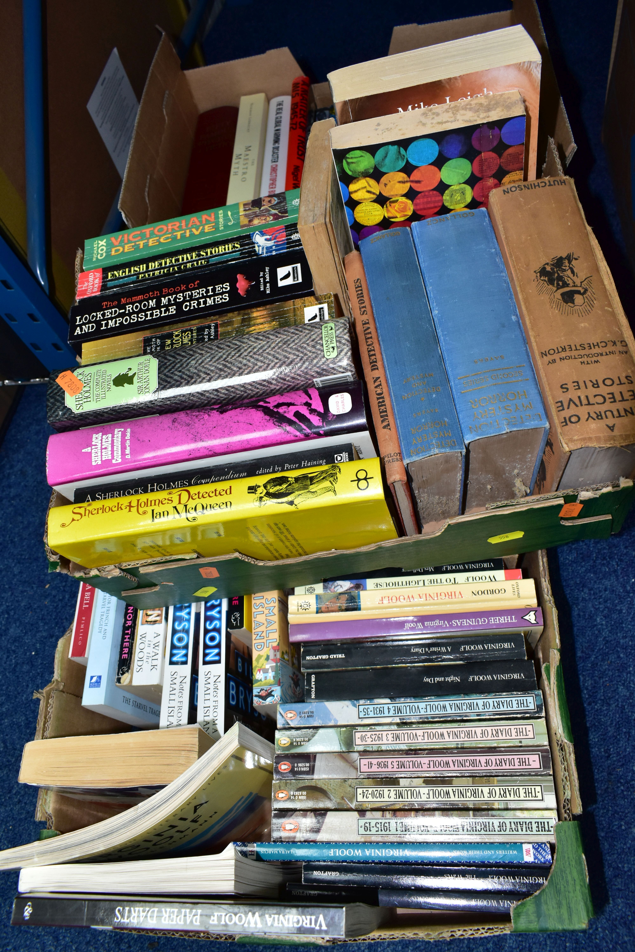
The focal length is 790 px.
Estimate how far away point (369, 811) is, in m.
0.548
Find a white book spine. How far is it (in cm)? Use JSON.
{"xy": [211, 666], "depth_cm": 61.1}
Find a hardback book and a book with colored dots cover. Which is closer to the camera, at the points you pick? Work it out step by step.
Hardback book: at (203, 917), depth ≈ 46.4 cm
Book with colored dots cover: at (427, 161), depth ≈ 58.0 cm
Depths: 46.4 < 58.0
Closer: hardback book
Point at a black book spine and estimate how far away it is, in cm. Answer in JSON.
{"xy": [218, 475], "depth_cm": 55.4}
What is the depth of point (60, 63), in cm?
82.3
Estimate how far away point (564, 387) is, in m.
0.508
